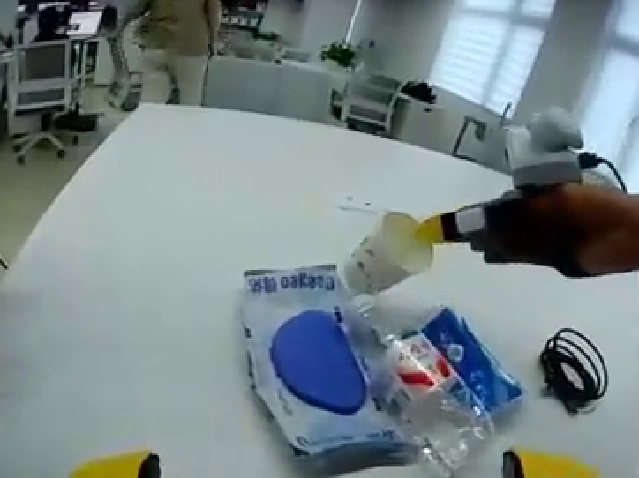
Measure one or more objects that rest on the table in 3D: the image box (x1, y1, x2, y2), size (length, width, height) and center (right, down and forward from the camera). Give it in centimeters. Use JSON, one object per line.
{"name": "blue white plastic package", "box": [242, 265, 413, 464], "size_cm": [20.5, 10.7, 2.8], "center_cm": [-0.7, 9.9, 30.5]}

